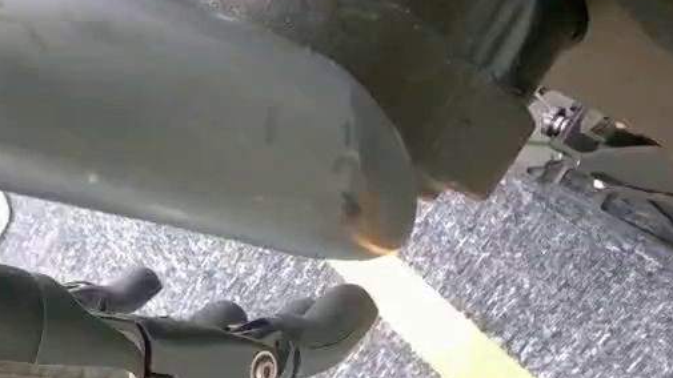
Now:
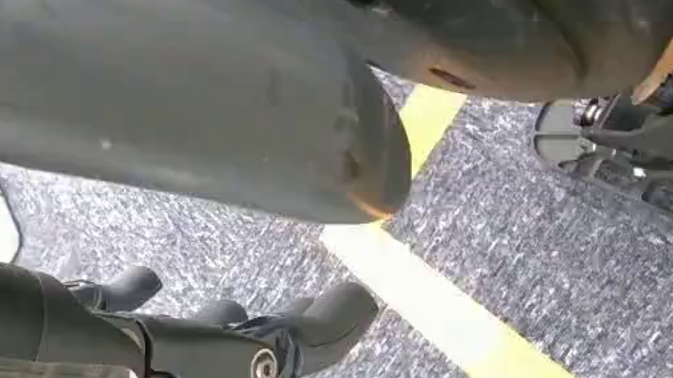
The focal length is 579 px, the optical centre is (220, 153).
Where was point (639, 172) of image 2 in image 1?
[598, 184]
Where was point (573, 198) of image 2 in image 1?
[539, 203]
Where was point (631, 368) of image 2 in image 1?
[580, 366]
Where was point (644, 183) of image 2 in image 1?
[603, 193]
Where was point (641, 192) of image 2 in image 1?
[601, 201]
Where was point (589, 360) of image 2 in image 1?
[543, 357]
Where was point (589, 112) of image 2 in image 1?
[556, 122]
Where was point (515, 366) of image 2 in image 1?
[478, 361]
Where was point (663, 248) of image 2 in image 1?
[618, 255]
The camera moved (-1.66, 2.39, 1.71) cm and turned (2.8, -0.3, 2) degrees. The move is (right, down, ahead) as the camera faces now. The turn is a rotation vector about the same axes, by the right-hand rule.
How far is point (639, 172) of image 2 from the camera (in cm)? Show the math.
Match in image 1: (598, 184)
Lens distortion: small
Without the rotation = (598, 184) rotated by (-2.8, 0.3, -2) degrees = (605, 199)
Shift in x = 605 - 639 = -34 px
Pixels from centre = 605 - 220 = 385 px
Depth = (focal length * move right - pixels from centre * move ahead) / shift = (579 * (-1.66) - 385 * 1.71) / (-34) = (-961.14 - 658.35) / (-34) = -1619.49 / (-34) = 47.6 cm
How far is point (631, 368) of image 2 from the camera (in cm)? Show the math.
Match in image 1: (580, 366)
Lens distortion: small
Without the rotation = (580, 366) rotated by (-2.8, 0.3, -2) degrees = (599, 386)
Shift in x = 599 - 631 = -32 px
Pixels from centre = 599 - 220 = 379 px
Depth = (focal length * move right - pixels from centre * move ahead) / shift = (579 * (-1.66) - 379 * 1.71) / (-32) = (-961.14 - 648.09) / (-32) = -1609.23 / (-32) = 50.3 cm
